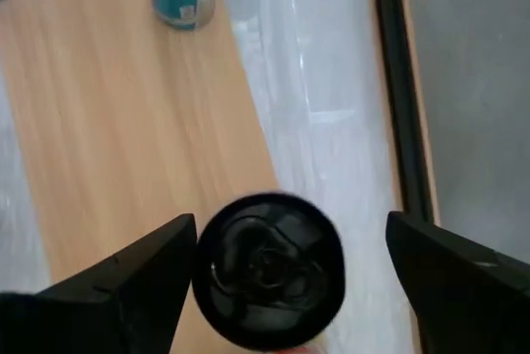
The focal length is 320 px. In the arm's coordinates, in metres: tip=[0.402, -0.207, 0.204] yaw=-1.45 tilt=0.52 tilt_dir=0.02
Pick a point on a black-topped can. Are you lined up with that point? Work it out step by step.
Black-topped can: at (267, 270)
Where the gripper would land: (257, 231)
Offset right in the image ≈ -0.007 m (as if seen from straight overhead; perspective puts the point's pixel right of the landing spot)
Offset up in the image ≈ -0.011 m
Image right, in the arm's axes = (cos(yaw), sin(yaw)) = (cos(-1.45), sin(-1.45)) = (0.121, -0.993)
Image up, in the arm's axes = (-sin(yaw), cos(yaw)) = (0.993, 0.121)
Move = offset right * image right + offset up * image up = -0.007 * (0.121, -0.993) + (-0.011) * (0.993, 0.121) = (-0.012, 0.006) m
Goal = tip + move = (0.402, -0.207) + (-0.012, 0.006) = (0.390, -0.201) m
Distance to move = sqrt((-0.012)^2 + 0.006^2) = 0.013 m
Lined up (within 0.02 m)? 0.013 < 0.02, so yes
